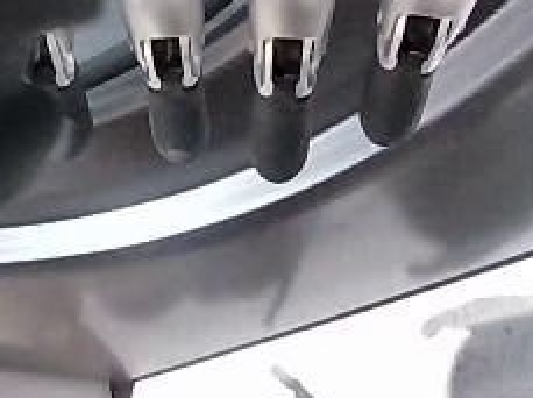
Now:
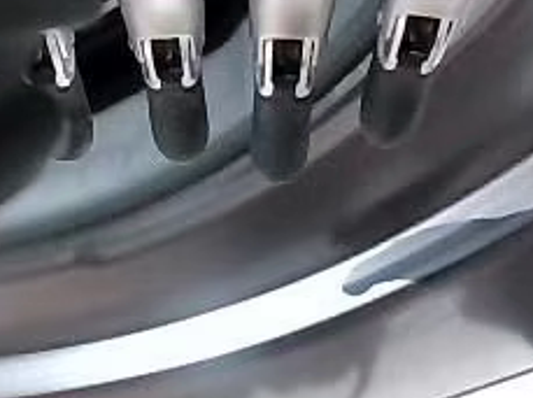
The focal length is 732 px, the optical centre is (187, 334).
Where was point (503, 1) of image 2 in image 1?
out of view
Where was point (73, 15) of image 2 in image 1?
on the gripper
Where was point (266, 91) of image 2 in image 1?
on the gripper
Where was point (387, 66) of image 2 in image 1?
on the gripper
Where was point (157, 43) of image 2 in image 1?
on the gripper
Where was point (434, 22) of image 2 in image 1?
on the gripper
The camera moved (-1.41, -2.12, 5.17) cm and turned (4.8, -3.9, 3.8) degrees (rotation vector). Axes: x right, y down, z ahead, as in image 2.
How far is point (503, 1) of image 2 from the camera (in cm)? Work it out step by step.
Same point in image 1: out of view, so can't triangulate
Depth by eye ≈ 17.7 cm
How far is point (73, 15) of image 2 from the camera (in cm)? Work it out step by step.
Same point in image 1: it moves with the camera, so can't triangulate
Depth by eye ≈ 6.2 cm
